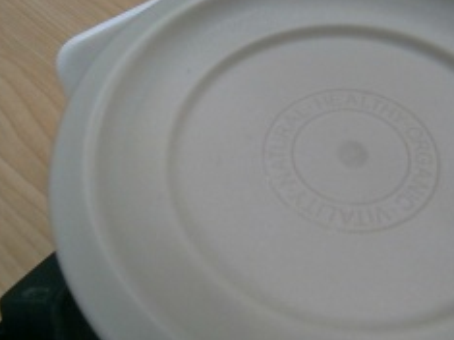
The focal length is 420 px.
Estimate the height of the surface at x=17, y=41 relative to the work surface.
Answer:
Its height is 0.0 cm.
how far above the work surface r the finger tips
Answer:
I'd estimate 8.1 cm.
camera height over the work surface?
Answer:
The camera is at 17.6 cm.
